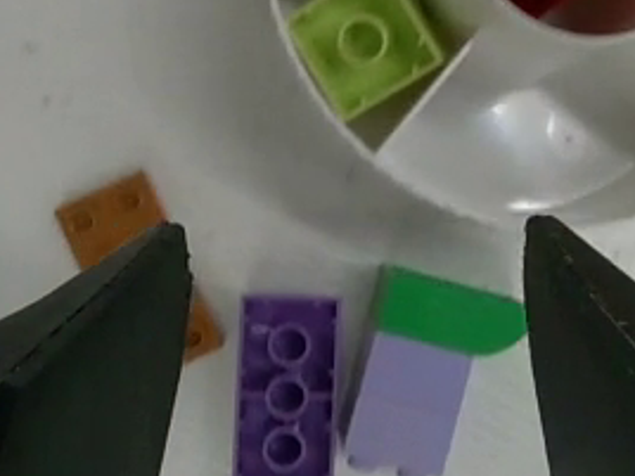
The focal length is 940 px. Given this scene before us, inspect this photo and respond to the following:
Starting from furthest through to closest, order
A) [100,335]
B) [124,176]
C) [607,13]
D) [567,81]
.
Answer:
[124,176] → [567,81] → [607,13] → [100,335]

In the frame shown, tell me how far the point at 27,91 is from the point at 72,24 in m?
0.026

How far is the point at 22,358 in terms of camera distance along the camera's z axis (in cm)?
9.5

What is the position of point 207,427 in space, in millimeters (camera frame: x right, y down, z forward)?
(-36, 61, 321)

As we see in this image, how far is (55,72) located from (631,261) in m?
0.207

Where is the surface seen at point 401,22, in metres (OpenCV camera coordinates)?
(0.022, -0.056, 0.237)

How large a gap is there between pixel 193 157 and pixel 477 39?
126 mm

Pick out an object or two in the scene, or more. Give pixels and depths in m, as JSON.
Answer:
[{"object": "pale lilac brick", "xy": [406, 417], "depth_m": 0.292}]

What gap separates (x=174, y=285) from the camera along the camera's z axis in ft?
0.467

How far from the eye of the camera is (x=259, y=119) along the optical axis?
1.041ft

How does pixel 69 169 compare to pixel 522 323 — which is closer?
pixel 522 323

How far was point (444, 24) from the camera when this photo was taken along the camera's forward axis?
0.236 m

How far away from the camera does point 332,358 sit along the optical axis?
0.302m

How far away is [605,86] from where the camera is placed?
10.94 inches

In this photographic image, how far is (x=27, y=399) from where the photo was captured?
0.288 ft

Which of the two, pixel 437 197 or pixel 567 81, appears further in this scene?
pixel 567 81

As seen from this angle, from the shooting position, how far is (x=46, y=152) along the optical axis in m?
0.316
